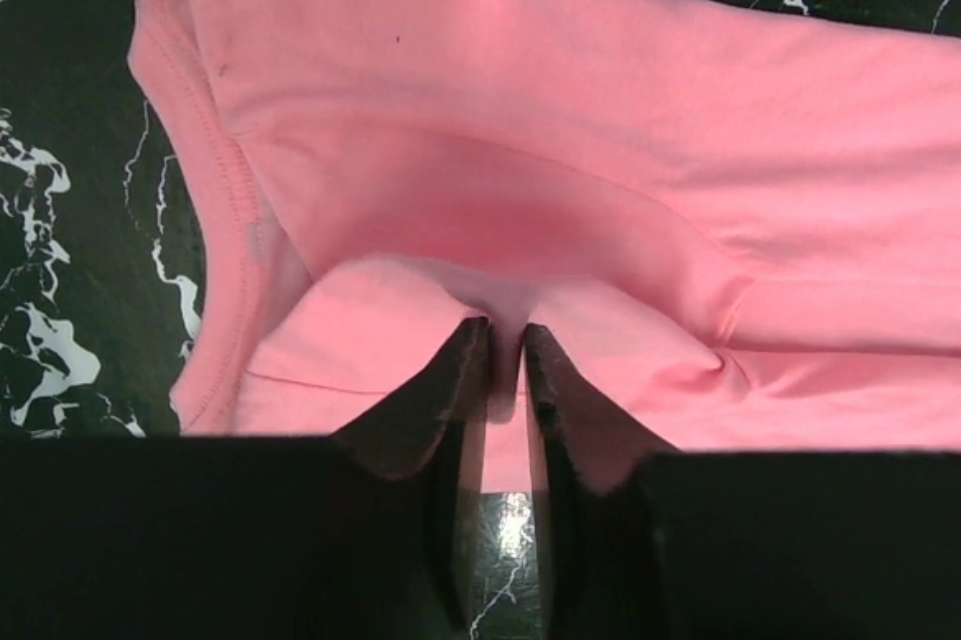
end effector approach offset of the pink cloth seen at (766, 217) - 96 millimeters
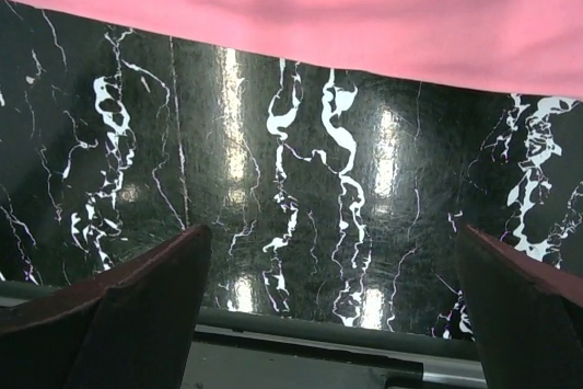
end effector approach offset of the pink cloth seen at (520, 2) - 159 millimeters
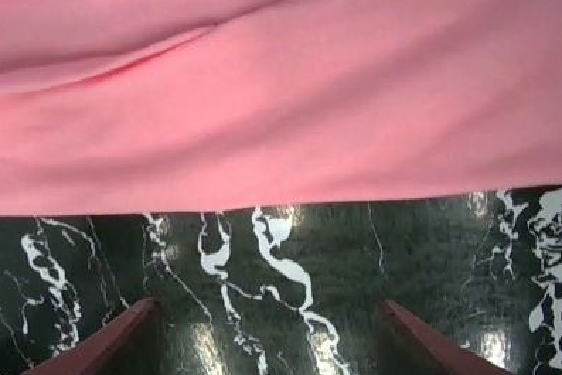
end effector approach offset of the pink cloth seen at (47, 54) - 169 millimeters
